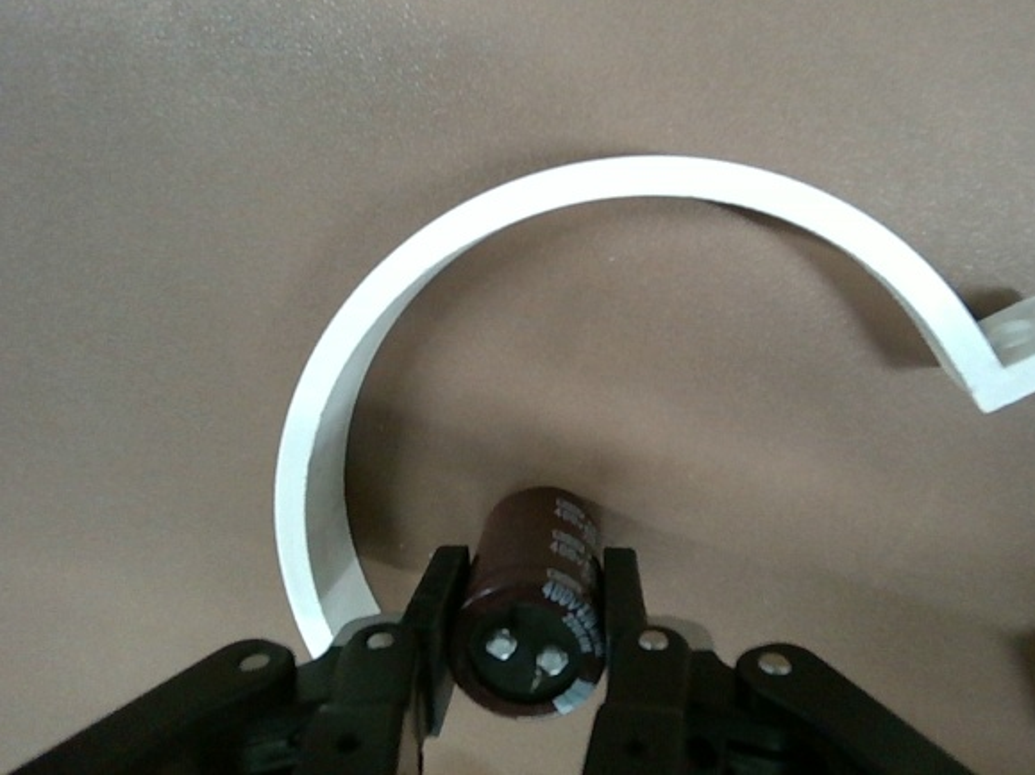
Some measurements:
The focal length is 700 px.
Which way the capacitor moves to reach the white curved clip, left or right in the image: right.
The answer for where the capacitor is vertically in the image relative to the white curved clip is down.
